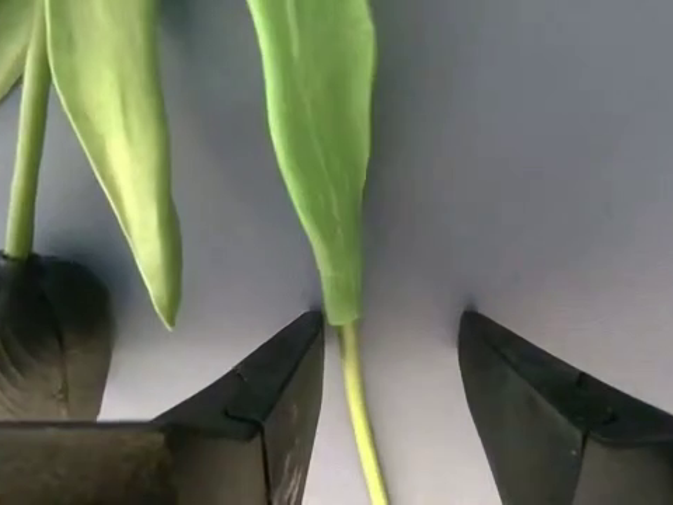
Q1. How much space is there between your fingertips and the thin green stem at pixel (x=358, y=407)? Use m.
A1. approx. 0.023 metres

